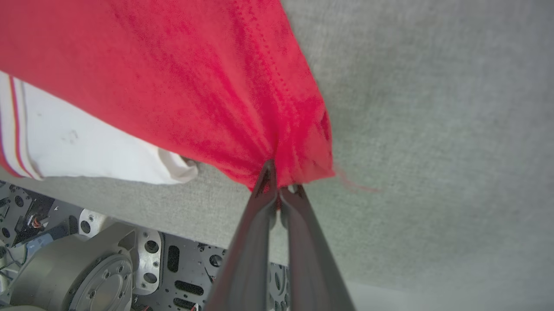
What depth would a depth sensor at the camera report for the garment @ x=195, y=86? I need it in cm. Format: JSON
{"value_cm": 11.1}
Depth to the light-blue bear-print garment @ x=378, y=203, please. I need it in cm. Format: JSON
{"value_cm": null}
